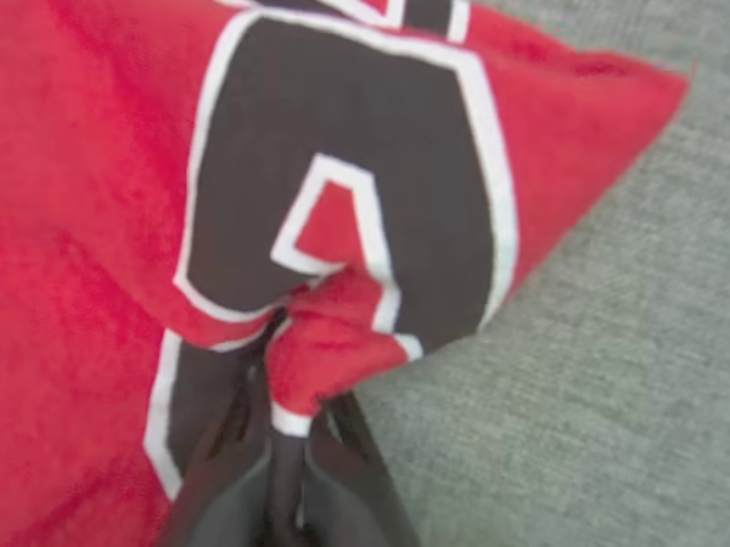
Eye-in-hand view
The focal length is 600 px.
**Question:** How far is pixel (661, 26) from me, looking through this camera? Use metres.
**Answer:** 0.092 m.

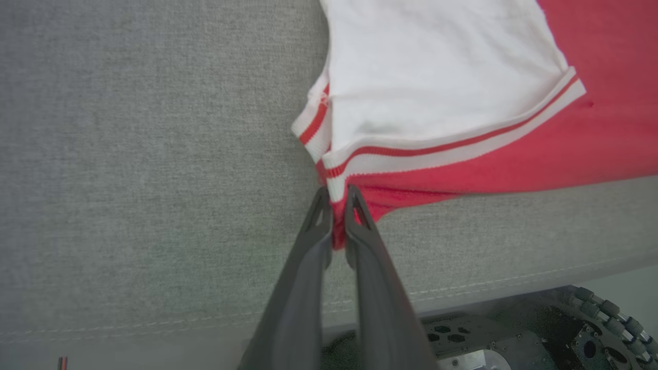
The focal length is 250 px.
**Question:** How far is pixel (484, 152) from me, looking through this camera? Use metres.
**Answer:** 0.137 m.

